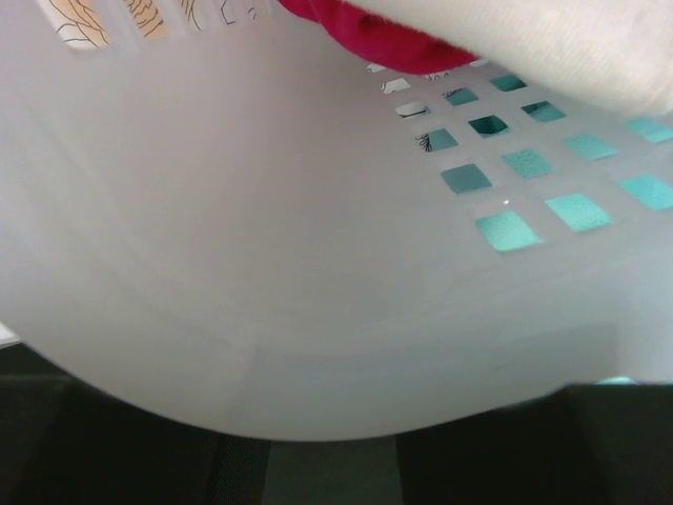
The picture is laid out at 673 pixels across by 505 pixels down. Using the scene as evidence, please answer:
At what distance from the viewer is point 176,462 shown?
0.056 metres

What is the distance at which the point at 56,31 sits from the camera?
0.375 feet

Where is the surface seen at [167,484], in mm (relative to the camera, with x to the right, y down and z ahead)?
(-22, 30, 54)

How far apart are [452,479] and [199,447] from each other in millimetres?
37

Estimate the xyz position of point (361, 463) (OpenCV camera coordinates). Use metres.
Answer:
(0.013, 0.106, 0.211)

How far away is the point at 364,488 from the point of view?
0.221m

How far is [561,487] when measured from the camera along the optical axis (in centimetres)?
3.6

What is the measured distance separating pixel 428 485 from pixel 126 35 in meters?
0.137

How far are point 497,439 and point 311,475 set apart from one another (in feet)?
0.625

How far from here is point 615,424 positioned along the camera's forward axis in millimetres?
32

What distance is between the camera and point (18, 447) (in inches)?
1.22

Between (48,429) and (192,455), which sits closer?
(48,429)

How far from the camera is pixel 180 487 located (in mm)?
57

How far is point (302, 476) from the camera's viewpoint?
21.2 centimetres

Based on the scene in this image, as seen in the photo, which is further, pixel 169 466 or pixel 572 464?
pixel 169 466
